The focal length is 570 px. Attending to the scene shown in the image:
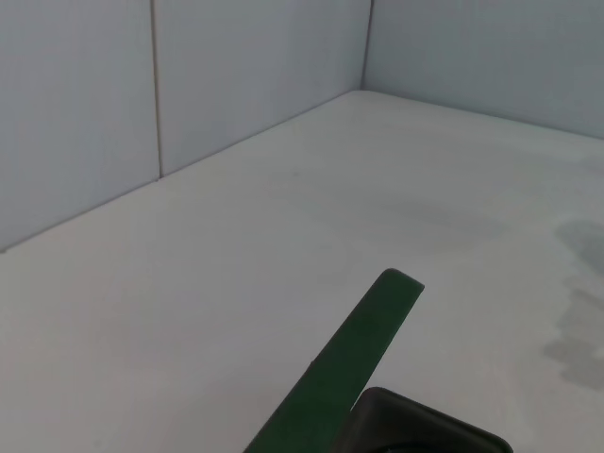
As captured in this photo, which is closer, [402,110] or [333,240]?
[333,240]

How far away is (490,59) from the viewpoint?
646 mm

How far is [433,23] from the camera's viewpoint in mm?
663

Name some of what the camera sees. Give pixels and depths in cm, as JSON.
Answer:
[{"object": "tiled wall", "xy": [142, 103], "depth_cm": 41.8}]

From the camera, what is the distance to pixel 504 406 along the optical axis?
275 mm

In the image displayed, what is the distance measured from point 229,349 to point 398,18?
20.48 inches

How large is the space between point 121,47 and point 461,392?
0.300 m

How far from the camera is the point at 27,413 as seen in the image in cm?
24.9

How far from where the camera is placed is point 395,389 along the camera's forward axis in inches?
10.96

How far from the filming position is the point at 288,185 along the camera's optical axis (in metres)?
0.472

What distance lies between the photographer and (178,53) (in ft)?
1.431

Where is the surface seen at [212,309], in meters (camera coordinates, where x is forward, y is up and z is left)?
(0.322, -0.045, 0.046)

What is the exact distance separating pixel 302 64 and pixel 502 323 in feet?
1.203

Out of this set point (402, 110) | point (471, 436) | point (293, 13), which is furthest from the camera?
point (402, 110)

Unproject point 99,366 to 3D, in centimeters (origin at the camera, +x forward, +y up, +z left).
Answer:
(27.7, -6.6, 9.4)

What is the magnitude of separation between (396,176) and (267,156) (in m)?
0.118

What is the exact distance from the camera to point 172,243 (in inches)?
14.92

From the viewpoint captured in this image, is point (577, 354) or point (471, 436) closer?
point (471, 436)
